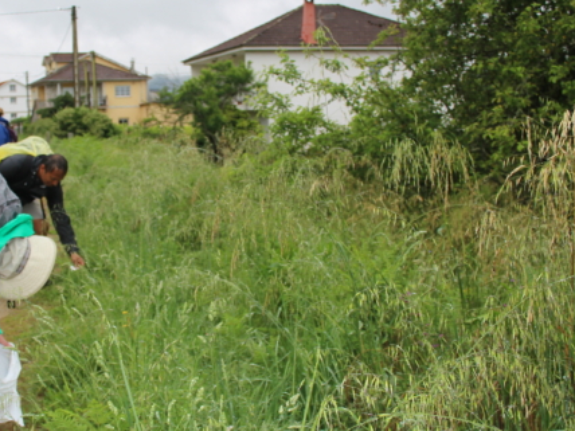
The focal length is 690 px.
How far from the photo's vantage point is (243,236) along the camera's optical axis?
4935 mm

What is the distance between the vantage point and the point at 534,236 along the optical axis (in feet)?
12.0

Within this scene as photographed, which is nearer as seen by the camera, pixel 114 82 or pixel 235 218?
pixel 235 218

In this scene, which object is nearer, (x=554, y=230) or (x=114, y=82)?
(x=554, y=230)

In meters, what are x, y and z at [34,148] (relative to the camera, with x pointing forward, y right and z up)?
(4.81, -1.85, 0.49)

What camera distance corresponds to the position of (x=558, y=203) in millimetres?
3471

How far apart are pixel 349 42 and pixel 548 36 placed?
86.3ft

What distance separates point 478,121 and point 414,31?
5.49ft

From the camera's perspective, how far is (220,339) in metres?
3.41

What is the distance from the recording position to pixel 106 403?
295 centimetres

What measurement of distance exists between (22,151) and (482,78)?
5.43 m

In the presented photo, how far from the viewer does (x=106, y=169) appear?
11047mm

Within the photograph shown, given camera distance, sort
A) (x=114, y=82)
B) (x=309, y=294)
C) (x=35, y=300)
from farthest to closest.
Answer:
(x=114, y=82) > (x=35, y=300) > (x=309, y=294)

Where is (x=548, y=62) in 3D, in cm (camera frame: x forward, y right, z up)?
(749, 262, 156)

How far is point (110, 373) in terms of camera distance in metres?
3.15

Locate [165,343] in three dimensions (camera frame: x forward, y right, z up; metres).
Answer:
(3.39, -0.61, -0.64)

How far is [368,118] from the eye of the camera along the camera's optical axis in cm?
863

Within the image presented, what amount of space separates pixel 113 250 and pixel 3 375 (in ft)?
8.69

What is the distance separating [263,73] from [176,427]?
22.2ft

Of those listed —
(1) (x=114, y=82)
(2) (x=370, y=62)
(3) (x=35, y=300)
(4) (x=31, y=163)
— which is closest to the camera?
(4) (x=31, y=163)

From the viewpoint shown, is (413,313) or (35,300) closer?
(413,313)

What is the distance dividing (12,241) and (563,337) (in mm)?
2339

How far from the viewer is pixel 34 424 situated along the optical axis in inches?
125
